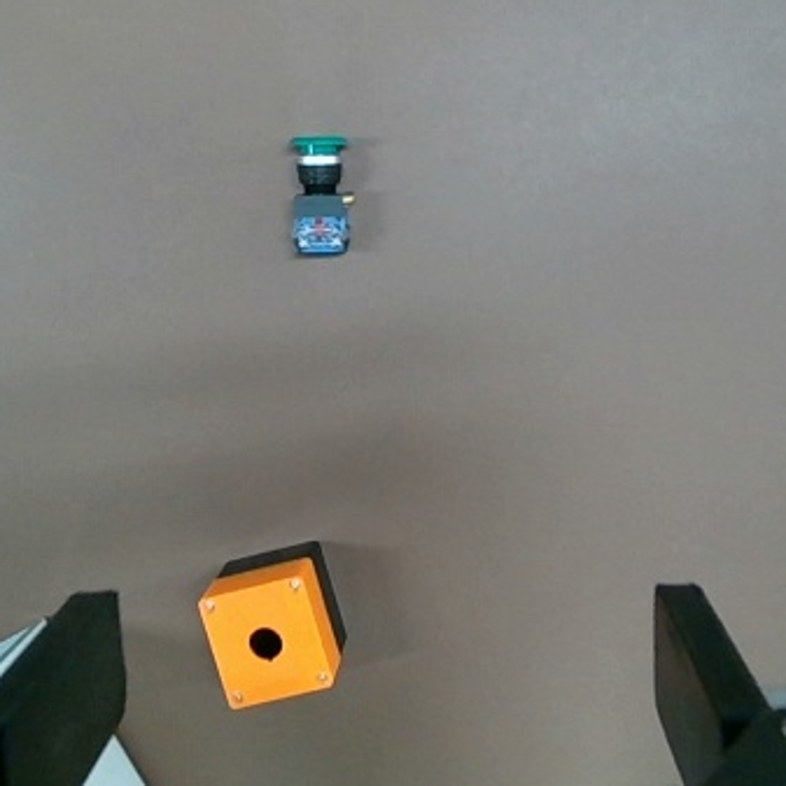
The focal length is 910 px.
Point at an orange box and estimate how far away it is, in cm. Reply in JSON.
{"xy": [274, 630], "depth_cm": 59.3}
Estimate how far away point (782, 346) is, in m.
0.617
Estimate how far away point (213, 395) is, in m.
0.638
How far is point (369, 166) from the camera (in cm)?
61.9
